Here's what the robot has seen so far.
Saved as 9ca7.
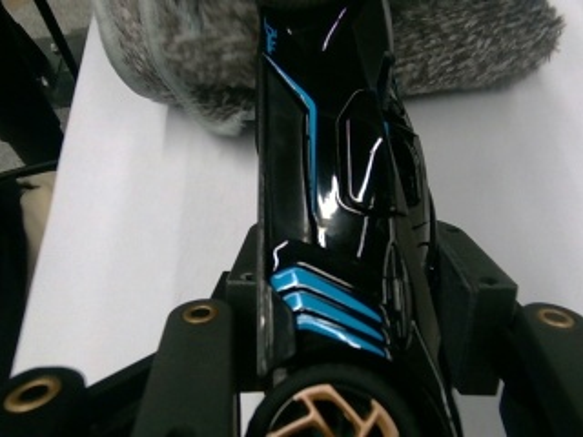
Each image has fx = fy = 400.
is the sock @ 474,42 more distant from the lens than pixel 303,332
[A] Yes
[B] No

A

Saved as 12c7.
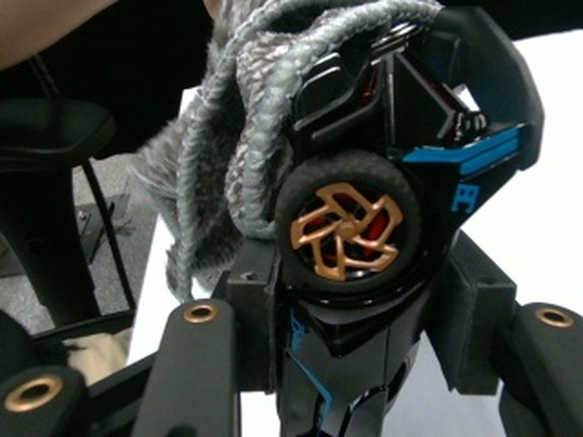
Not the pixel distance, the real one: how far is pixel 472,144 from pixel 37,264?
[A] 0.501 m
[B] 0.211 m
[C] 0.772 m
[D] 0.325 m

A

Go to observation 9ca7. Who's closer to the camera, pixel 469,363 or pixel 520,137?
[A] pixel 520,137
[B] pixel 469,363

B

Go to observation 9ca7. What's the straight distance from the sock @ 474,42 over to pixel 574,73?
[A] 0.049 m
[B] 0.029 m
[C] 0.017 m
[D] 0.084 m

A

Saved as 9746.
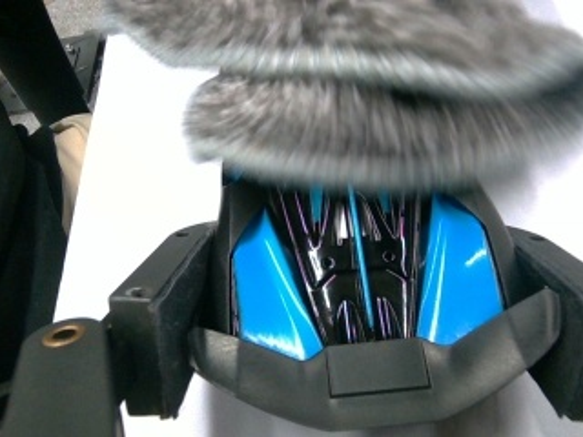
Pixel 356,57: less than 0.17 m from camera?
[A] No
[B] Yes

B

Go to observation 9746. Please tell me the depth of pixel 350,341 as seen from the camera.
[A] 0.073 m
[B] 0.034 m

A

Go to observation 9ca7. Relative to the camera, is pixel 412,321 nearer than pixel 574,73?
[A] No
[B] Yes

B

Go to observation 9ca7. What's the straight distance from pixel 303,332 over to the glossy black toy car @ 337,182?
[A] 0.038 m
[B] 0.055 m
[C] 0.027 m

C

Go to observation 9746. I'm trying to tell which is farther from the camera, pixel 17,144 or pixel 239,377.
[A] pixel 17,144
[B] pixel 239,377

A

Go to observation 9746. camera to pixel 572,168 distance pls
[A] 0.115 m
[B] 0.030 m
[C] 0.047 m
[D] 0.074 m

A

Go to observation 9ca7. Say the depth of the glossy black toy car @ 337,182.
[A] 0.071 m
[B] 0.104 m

A

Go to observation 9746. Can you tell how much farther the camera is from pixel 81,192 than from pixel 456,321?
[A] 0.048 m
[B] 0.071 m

B

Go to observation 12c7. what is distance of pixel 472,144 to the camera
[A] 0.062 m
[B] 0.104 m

A

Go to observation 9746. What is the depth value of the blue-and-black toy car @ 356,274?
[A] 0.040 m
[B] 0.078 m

B

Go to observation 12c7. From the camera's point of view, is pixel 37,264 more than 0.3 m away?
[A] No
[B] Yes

B

